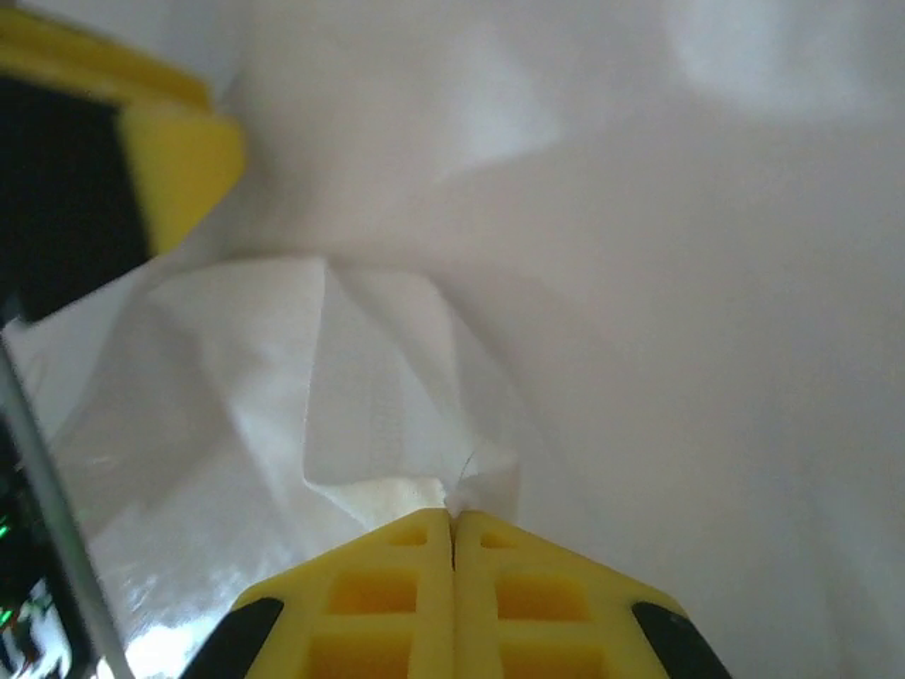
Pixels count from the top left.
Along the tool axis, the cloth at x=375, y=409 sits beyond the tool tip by 74 millimeters.
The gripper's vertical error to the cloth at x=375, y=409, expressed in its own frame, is 23 millimeters down.
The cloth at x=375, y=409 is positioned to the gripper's left.
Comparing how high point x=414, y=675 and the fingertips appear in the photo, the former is lower.
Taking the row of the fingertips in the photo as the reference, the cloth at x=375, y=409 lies above it.
